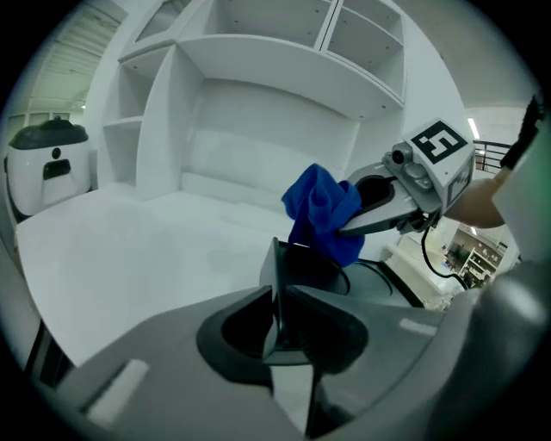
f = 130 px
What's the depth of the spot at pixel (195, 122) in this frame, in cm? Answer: 41.0cm
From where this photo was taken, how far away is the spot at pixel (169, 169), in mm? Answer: 379mm
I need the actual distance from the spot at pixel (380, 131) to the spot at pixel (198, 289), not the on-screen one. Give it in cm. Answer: 63.8cm
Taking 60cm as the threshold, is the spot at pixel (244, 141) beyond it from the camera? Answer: no
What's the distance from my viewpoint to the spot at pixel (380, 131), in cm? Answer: 31.6cm
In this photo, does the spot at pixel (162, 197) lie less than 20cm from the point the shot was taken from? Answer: no
